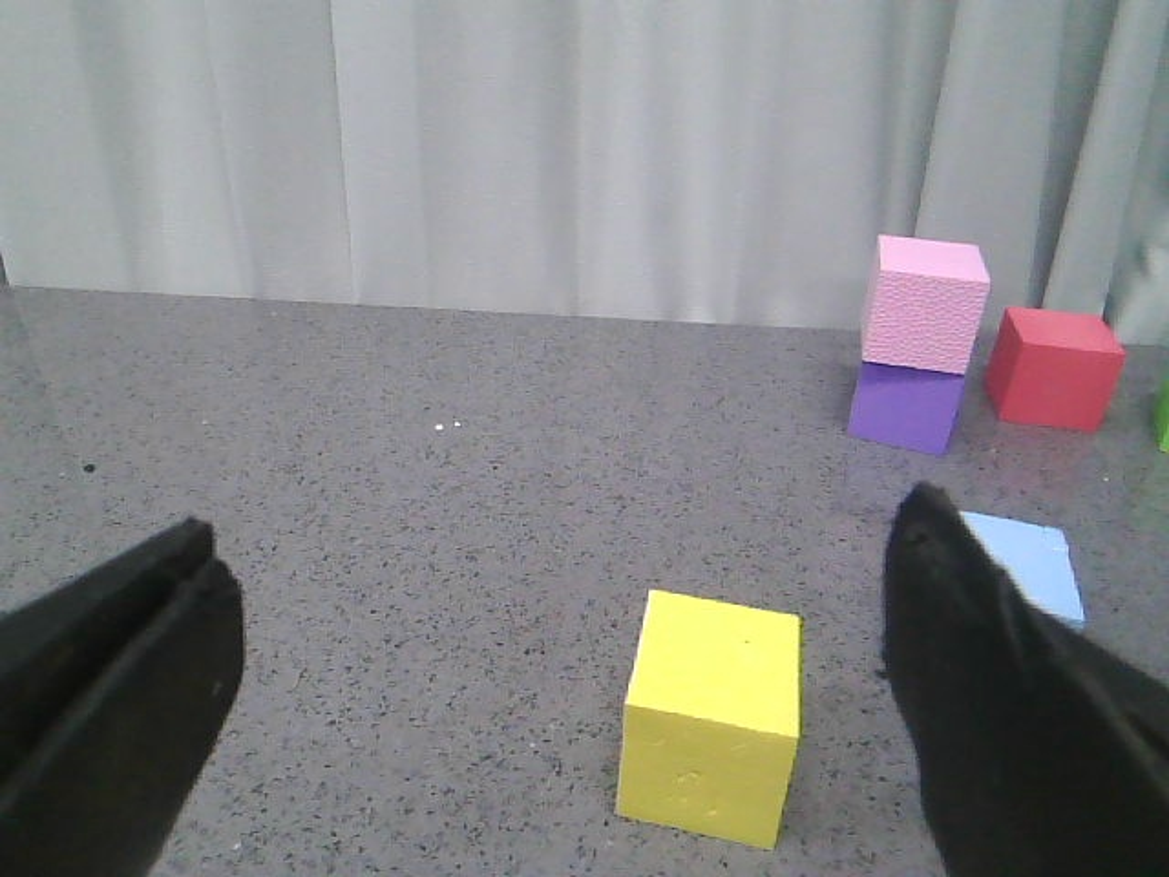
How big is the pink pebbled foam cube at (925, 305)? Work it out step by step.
Actual size ≈ 8.1 cm
Opposite edges: (917, 368), (934, 242)
Size in pixels = sqrt((934 - 917)^2 + (368 - 242)^2) = 127 px
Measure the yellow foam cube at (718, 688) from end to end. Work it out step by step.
Actual size ≈ 8.4 cm
Opposite edges: (689, 831), (735, 605)
Size in pixels = sqrt((735 - 689)^2 + (831 - 605)^2) = 231 px
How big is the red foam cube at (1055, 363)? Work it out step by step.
Actual size ≈ 7.6 cm
Opposite edges: (1048, 424), (1061, 314)
Size in pixels = sqrt((1061 - 1048)^2 + (424 - 314)^2) = 111 px
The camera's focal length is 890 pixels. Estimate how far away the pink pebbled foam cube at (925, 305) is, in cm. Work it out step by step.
Depth = focal length * actual size / size in pixels = 890 * 8.1 / 127 = 56.8 cm
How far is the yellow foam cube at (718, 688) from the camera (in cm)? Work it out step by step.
Depth = focal length * actual size / size in pixels = 890 * 8.4 / 231 = 32.4 cm
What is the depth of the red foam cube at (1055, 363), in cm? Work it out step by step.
Depth = focal length * actual size / size in pixels = 890 * 7.6 / 111 = 60.9 cm
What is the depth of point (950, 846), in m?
0.086
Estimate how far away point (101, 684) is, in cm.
7.1
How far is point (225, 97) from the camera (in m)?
0.671
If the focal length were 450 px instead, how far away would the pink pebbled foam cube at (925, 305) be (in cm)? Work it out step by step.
Depth = focal length * actual size / size in pixels = 450 * 8.1 / 127 = 28.7 cm
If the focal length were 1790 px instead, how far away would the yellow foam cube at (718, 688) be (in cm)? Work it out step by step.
Depth = focal length * actual size / size in pixels = 1790 * 8.4 / 231 = 65.1 cm
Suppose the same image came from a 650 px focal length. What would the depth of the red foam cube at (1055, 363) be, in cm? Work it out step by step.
Depth = focal length * actual size / size in pixels = 650 * 7.6 / 111 = 44.5 cm
